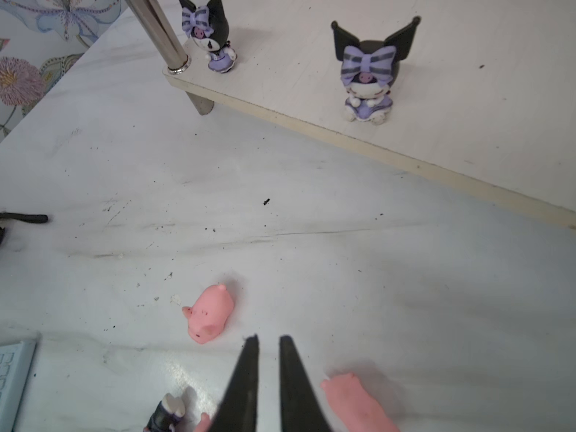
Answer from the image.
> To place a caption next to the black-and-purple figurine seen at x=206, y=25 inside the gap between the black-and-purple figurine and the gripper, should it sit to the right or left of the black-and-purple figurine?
Right.
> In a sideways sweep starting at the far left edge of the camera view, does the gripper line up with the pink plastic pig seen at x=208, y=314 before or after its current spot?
Before.
